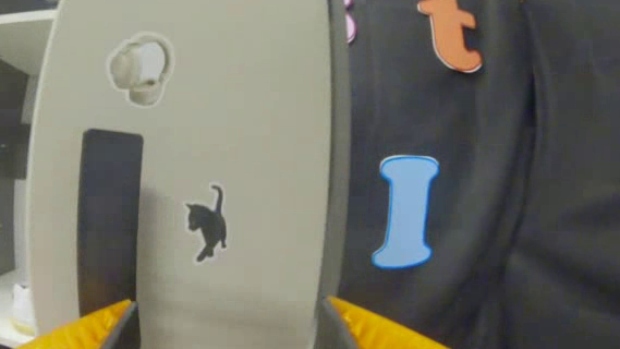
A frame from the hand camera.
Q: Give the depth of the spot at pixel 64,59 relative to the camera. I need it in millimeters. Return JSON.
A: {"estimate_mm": 153}
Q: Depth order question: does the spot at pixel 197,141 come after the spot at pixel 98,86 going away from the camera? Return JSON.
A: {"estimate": true}
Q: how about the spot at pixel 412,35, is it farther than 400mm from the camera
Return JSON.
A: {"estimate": true}
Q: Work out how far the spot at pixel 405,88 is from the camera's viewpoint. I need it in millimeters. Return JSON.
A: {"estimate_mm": 869}
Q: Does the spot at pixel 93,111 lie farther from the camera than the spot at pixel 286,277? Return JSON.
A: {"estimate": false}
